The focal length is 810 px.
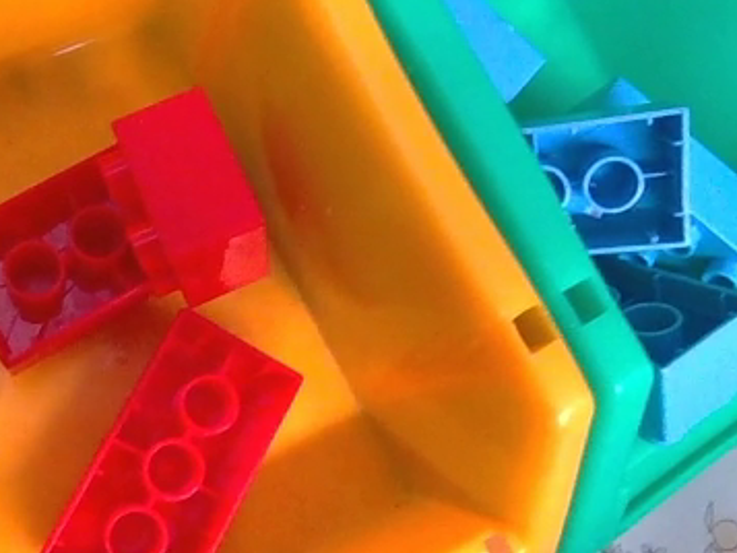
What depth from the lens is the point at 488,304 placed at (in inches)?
5.58

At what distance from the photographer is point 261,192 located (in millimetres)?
199

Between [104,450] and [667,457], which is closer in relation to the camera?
[104,450]

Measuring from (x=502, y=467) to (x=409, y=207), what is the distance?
0.06 meters

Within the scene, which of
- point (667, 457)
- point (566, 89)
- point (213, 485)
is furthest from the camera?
point (566, 89)

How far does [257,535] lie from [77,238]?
0.08 metres

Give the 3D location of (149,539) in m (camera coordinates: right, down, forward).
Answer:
(-0.046, 0.055, 0.162)

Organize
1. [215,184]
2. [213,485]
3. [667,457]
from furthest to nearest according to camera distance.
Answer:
[667,457] > [213,485] > [215,184]

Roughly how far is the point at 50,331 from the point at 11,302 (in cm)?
1.0

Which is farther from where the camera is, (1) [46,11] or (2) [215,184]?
(1) [46,11]

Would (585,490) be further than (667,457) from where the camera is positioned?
No

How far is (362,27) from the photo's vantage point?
14.5cm

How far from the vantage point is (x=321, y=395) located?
0.20m

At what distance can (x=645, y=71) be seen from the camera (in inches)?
9.67

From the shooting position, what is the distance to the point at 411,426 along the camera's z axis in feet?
0.61

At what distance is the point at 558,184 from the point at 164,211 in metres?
0.10

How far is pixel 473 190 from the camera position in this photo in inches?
5.74

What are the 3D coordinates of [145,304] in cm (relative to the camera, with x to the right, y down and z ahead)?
(-5.5, 0.7, 19.4)

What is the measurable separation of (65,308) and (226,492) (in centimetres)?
5.4

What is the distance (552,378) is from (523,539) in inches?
1.69

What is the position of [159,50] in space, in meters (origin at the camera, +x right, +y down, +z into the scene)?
(-0.055, -0.059, 0.207)

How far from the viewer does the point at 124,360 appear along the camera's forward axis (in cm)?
18.9

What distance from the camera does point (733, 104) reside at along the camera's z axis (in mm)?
228
